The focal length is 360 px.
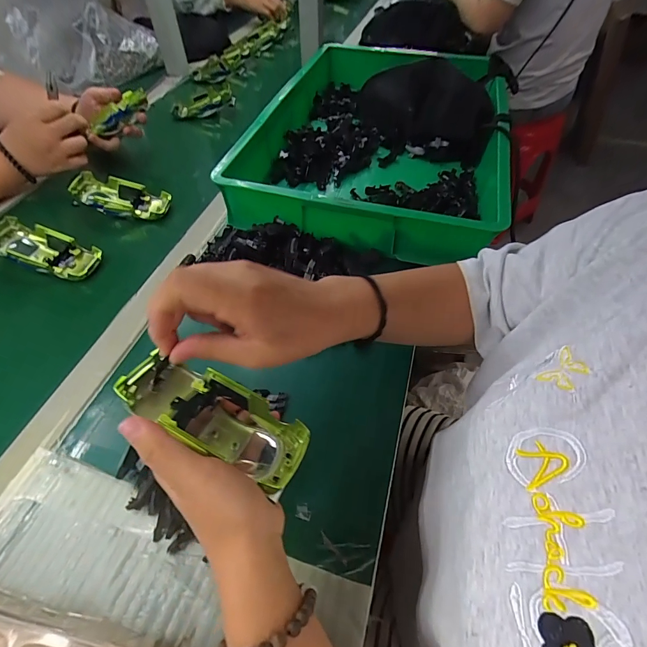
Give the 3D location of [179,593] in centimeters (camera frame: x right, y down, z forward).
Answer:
(-10.5, 19.7, 26.1)

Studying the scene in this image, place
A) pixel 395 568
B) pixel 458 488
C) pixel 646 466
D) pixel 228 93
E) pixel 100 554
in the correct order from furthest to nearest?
1. pixel 228 93
2. pixel 395 568
3. pixel 100 554
4. pixel 458 488
5. pixel 646 466

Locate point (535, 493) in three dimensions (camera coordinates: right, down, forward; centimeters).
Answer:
(11.5, 9.2, 19.3)

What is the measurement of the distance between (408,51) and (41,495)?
0.930 m

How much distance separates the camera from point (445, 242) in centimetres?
42.6

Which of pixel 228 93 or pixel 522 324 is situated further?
pixel 228 93

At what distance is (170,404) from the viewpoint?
0.261 m

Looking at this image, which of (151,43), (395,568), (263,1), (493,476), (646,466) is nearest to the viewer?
(646,466)

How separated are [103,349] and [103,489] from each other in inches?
6.06

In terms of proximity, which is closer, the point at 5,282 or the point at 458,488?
the point at 458,488

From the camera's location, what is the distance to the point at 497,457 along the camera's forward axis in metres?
0.219

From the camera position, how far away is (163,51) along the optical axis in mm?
823

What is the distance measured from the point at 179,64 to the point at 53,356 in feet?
2.294

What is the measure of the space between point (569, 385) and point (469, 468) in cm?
8.3

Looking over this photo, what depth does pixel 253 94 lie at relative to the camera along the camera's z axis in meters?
0.909

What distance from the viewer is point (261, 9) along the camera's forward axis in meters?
1.043

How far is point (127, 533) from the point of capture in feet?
0.937

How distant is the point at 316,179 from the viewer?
0.573m

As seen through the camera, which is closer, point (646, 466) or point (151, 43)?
point (646, 466)

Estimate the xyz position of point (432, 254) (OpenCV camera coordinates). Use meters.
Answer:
(0.138, -0.087, 0.453)

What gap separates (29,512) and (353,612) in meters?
0.272

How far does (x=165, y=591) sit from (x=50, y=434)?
0.183 metres

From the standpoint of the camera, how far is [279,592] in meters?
0.202
